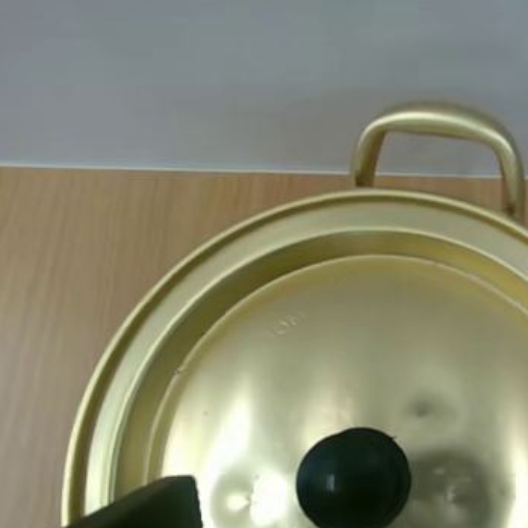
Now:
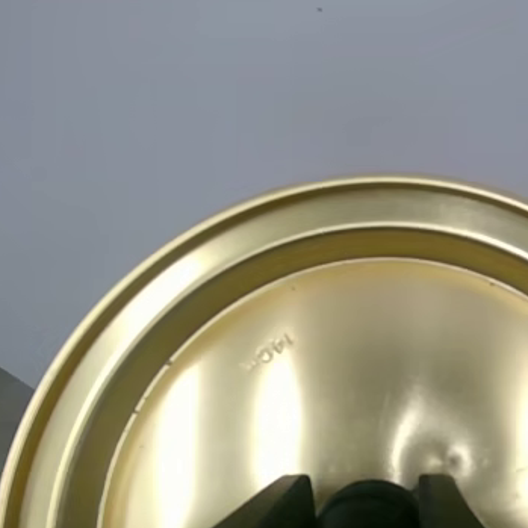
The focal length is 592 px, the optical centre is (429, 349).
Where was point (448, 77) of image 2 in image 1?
out of view
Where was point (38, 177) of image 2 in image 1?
out of view
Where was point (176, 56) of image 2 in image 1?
out of view
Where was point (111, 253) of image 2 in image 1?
out of view
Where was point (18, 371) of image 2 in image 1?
out of view
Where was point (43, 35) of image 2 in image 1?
out of view
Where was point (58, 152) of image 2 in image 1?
out of view
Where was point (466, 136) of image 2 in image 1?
out of view
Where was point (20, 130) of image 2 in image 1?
out of view
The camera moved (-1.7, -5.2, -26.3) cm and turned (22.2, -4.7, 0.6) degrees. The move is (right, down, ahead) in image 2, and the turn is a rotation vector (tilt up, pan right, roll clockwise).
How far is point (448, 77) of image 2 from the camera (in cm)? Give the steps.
Match in image 1: out of view, so can't triangulate
Estimated depth ≈ 23.4 cm
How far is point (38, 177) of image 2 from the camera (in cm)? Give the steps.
Match in image 1: out of view, so can't triangulate
Estimated depth ≈ 29.5 cm
